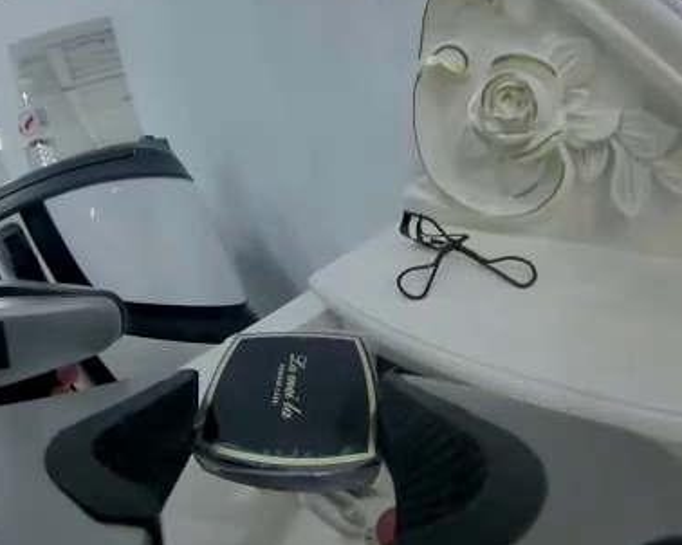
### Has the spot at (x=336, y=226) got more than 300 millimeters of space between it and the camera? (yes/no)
yes

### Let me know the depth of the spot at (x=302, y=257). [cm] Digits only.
55.4

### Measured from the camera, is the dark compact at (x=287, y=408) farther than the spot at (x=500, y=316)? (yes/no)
no

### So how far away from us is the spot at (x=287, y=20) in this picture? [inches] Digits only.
10.5

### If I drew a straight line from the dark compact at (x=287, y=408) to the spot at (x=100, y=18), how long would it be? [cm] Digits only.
257.8

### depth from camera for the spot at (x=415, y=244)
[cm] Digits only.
22.7

